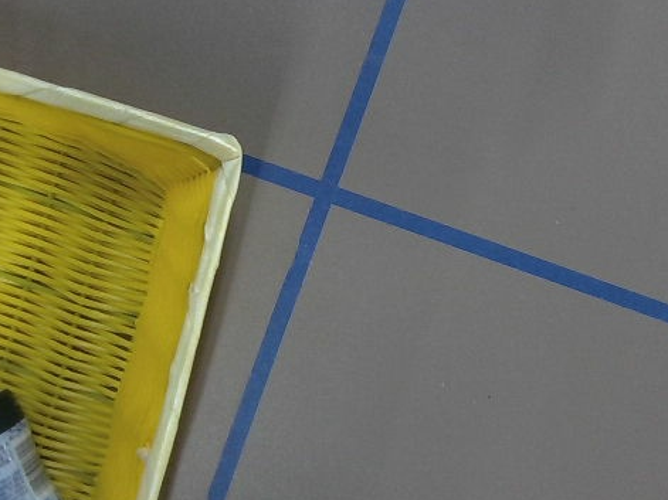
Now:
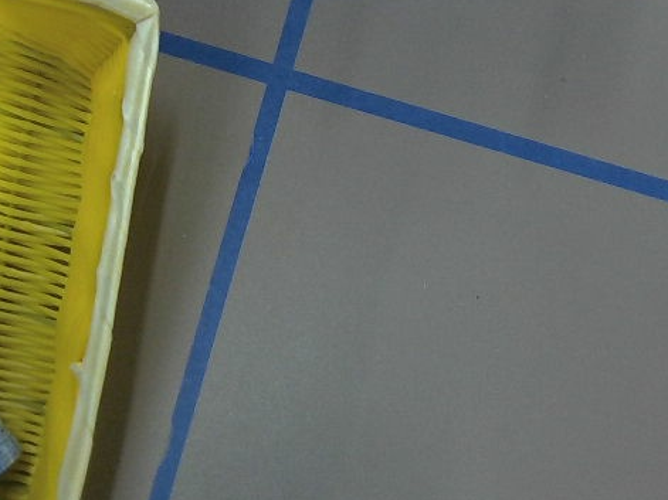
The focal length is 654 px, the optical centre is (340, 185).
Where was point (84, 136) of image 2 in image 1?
[154, 239]
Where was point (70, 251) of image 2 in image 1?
[132, 339]
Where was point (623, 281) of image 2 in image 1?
[617, 388]
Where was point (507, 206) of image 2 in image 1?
[518, 315]
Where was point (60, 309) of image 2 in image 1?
[118, 390]
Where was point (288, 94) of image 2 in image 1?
[332, 207]
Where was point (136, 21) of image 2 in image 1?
[223, 160]
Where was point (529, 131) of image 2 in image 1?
[540, 250]
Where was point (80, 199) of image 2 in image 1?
[146, 293]
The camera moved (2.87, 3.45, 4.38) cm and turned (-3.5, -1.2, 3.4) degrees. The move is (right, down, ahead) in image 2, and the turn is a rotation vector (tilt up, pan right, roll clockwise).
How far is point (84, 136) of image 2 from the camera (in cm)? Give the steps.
Match in image 1: (154, 239)
Lens distortion: small
With the camera's turn undone = (154, 239) rotated by (3.5, 1.2, -3.4) degrees = (172, 209)
Disparity in x = 172 - 84 = 88 px
Pixels from centre = 172 - 340 = -168 px
Depth = (focal length * move right - pixels from centre * move ahead) / disparity = (654 * 2.87 - (-168) * 4.38) / 88 = (1876.98 - (-735.84)) / 88 = 2612.82 / 88 = 29.7 cm
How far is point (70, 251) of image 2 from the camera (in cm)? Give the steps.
Match in image 1: (132, 339)
Lens distortion: small
With the camera's turn undone = (132, 339) rotated by (3.5, 1.2, -3.4) degrees = (158, 308)
Disparity in x = 158 - 70 = 88 px
Pixels from centre = 158 - 340 = -182 px
Depth = (focal length * move right - pixels from centre * move ahead) / disparity = (654 * 2.87 - (-182) * 4.38) / 88 = (1876.98 - (-797.16)) / 88 = 2674.14 / 88 = 30.4 cm
